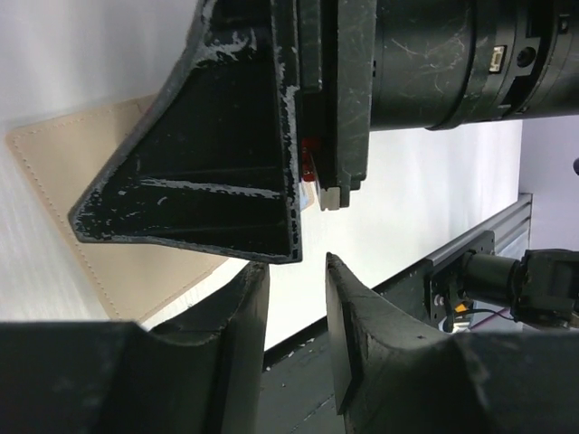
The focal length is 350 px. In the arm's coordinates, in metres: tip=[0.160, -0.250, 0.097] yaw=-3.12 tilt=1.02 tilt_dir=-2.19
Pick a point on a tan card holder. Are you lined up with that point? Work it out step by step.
Tan card holder: at (61, 153)
Spot straight below the gripper: (199, 238)
Offset right in the picture ≈ -0.068 m
Offset up in the picture ≈ 0.047 m
Picture right, in the arm's axes = (cos(yaw), sin(yaw)) = (cos(-3.12), sin(-3.12)) = (-1.000, -0.022)
Picture up, in the arm's axes = (-sin(yaw), cos(yaw)) = (0.022, -1.000)
Move = offset right × picture right + offset up × picture up = -0.068 × (-1.000, -0.022) + 0.047 × (0.022, -1.000) = (0.069, -0.046) m
New position = tip + move = (0.160, -0.250) + (0.069, -0.046) = (0.229, -0.296) m
Distance to move = √(0.069² + (-0.046)²) = 0.083 m
Lined up (within 0.02 m)? 0.083 ≥ 0.02, so no
